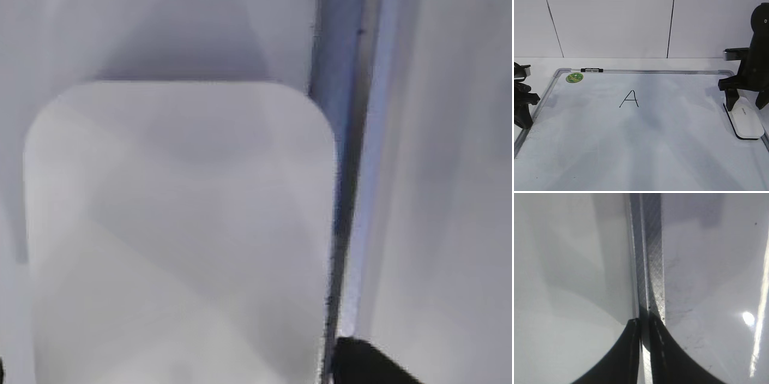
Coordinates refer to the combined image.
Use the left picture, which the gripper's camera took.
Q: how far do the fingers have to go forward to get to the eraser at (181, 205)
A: 0.007 meters
